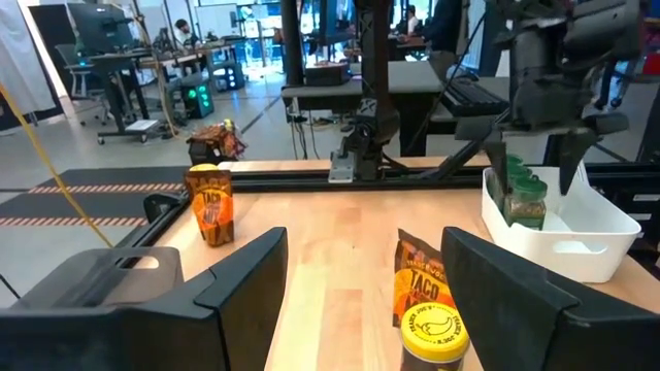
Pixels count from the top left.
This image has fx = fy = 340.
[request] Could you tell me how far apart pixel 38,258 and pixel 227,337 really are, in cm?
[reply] 285.4
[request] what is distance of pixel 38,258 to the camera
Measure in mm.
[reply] 2151
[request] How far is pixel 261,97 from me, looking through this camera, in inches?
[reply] 212.5
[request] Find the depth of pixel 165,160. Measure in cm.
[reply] 362.3
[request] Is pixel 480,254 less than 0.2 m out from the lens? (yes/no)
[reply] Yes
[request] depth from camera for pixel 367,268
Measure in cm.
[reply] 47.6
